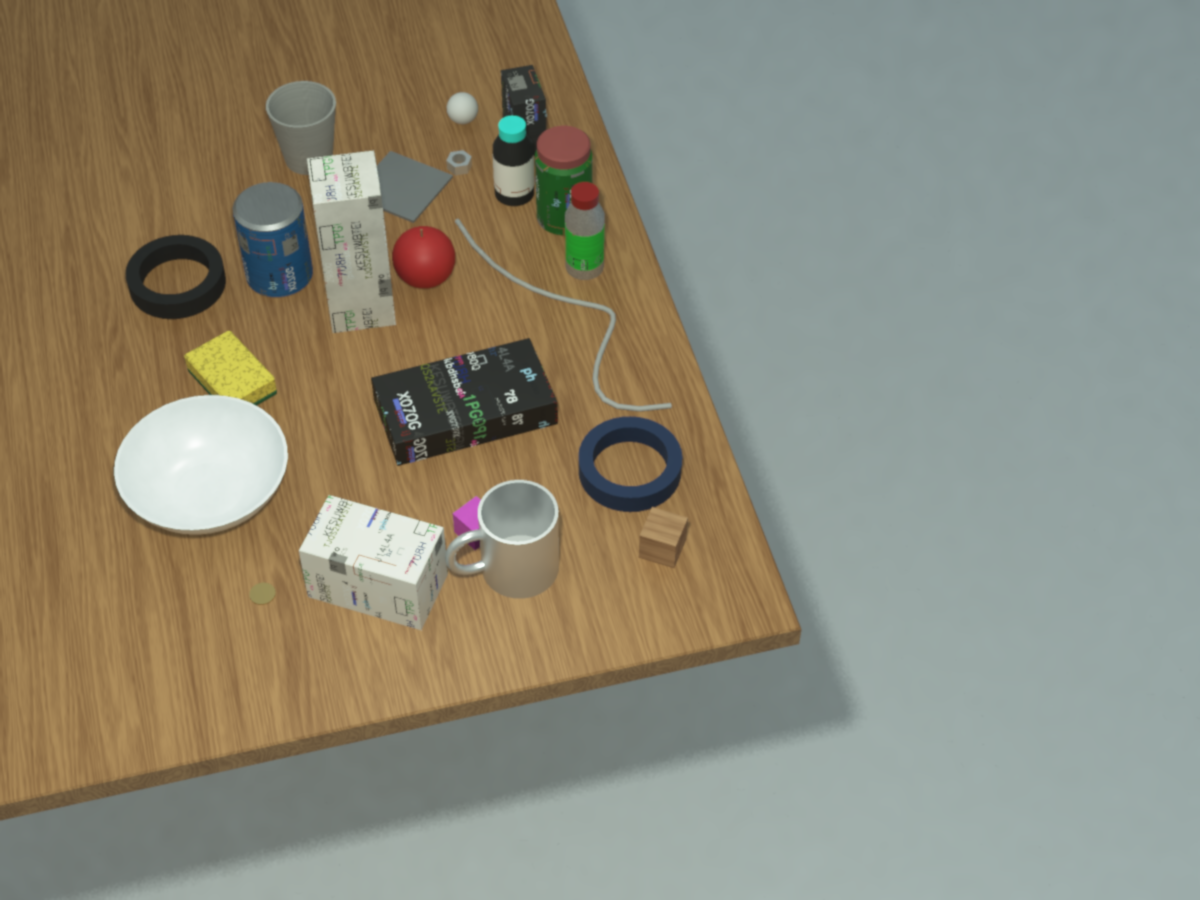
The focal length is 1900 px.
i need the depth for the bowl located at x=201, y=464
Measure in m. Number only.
1.94

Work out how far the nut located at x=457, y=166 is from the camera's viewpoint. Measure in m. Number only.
2.20

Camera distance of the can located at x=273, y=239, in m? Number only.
2.01

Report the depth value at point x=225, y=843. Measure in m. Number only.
2.57

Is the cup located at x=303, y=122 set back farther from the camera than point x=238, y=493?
yes

